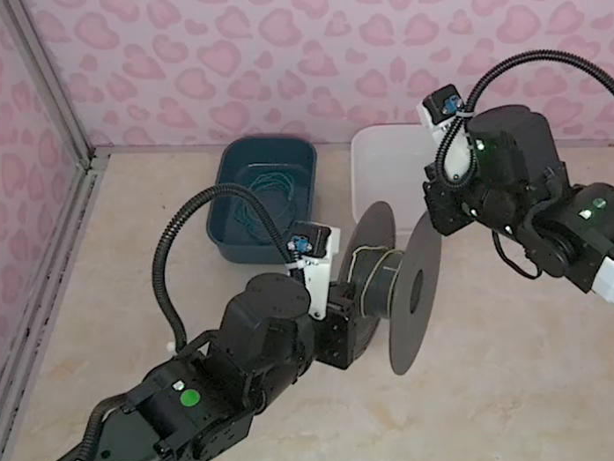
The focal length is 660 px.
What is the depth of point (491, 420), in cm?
90.4
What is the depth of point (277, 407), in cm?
91.7
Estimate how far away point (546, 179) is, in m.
0.573
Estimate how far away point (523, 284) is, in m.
1.049
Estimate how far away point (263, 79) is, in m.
1.154
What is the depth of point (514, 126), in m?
0.559
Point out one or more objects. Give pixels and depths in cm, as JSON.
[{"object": "green cable", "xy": [244, 217], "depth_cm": 111.0}, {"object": "dark teal plastic bin", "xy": [249, 215], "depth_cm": 109.2}]
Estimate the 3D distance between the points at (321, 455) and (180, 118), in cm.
66.0
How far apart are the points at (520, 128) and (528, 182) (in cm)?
4.8
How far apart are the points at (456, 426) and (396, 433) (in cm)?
8.2
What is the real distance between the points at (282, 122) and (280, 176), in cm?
13.5
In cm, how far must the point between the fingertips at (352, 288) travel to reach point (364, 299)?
3.0
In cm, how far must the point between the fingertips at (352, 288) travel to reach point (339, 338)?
10.7
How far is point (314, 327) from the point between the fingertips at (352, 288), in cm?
11.7
